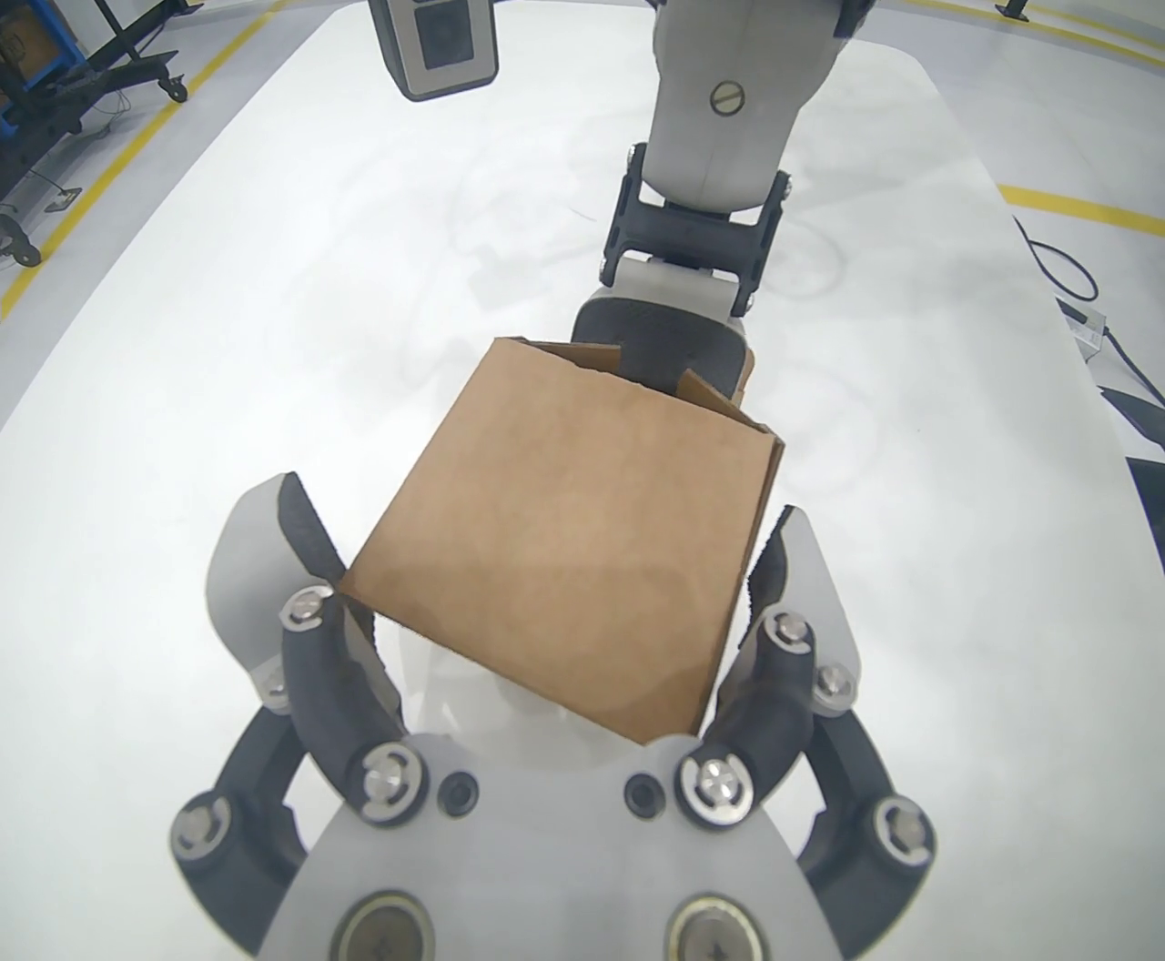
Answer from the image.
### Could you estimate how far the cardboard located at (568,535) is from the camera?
9.7 centimetres

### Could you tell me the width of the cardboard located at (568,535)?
7.6 centimetres

